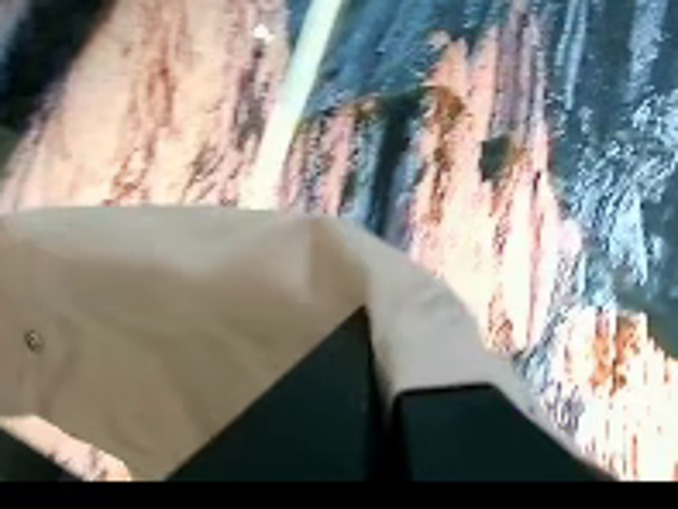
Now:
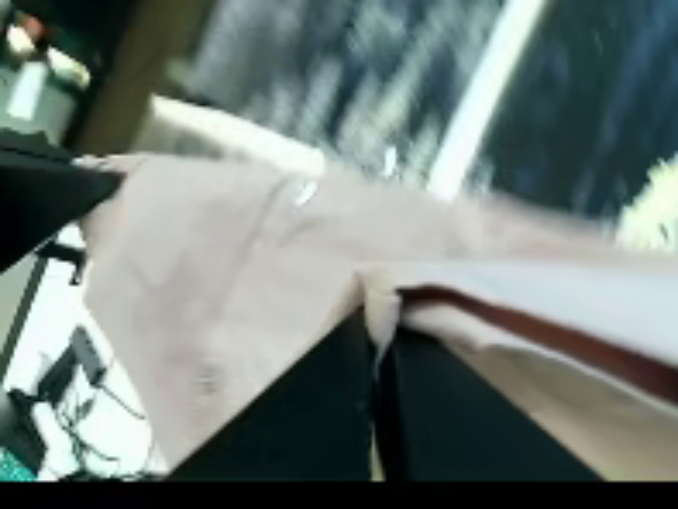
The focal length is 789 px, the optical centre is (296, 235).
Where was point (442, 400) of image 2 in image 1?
on the gripper
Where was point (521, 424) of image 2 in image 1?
on the gripper
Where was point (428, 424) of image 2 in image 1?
on the gripper
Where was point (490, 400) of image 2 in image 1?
on the gripper
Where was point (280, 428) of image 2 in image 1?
on the gripper
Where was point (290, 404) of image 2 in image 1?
on the gripper
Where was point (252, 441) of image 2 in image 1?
on the gripper
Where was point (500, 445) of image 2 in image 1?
on the gripper
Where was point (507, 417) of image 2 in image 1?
on the gripper
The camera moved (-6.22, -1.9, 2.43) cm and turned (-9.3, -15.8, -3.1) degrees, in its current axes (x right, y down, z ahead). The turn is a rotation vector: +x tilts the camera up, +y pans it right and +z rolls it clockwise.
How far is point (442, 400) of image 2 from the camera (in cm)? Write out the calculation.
Match in image 1: it moves with the camera, so can't triangulate
Estimated depth: about 12.0 cm
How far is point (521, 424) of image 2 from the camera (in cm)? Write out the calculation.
Match in image 1: it moves with the camera, so can't triangulate
Estimated depth: about 11.2 cm
